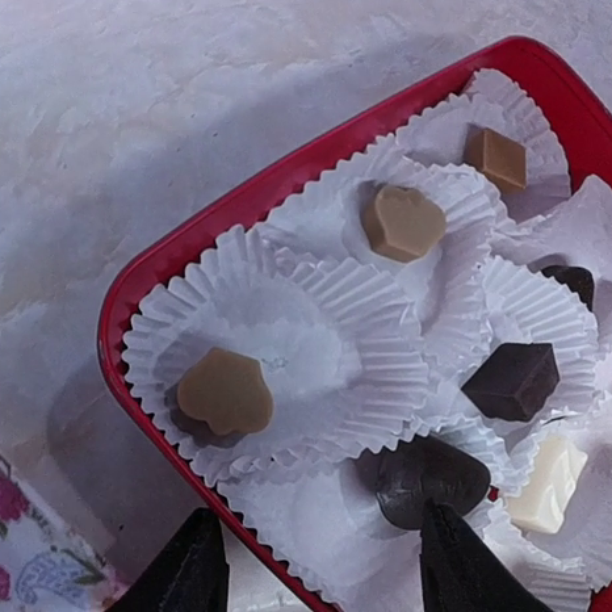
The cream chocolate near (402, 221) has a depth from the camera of 6.0 inches.
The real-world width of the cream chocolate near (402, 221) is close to 1.0 inches.
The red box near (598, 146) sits 6.8 inches from the camera.
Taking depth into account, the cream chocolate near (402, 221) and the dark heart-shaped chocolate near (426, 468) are 3.1 inches apart.
